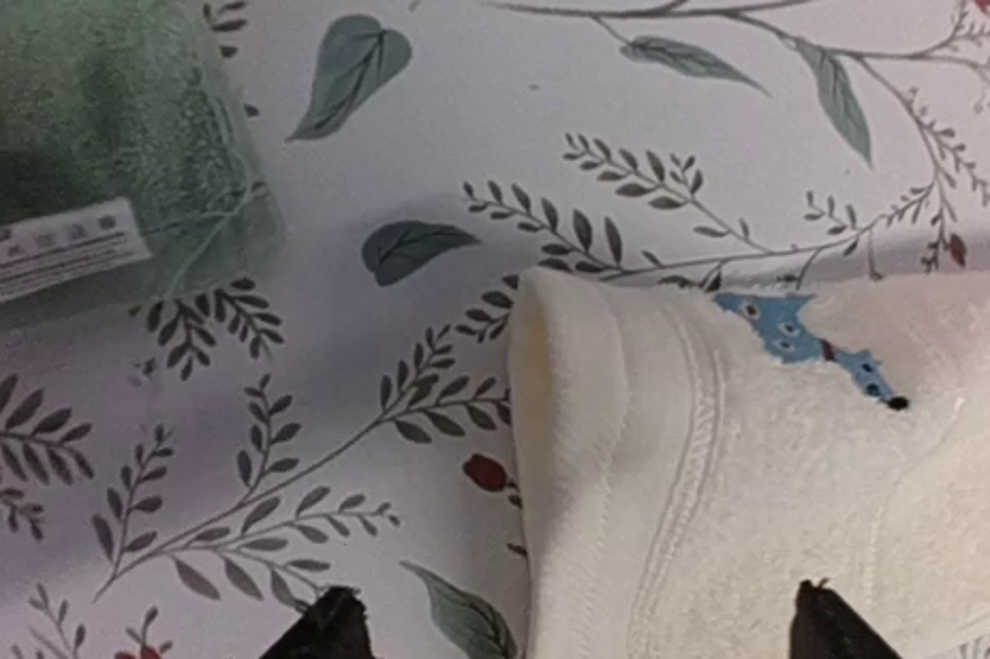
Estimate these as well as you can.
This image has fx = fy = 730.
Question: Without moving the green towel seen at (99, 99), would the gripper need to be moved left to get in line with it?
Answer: Yep

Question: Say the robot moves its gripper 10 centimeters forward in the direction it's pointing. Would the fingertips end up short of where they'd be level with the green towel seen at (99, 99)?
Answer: Nope

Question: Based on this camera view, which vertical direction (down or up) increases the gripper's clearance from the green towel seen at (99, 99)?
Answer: Down

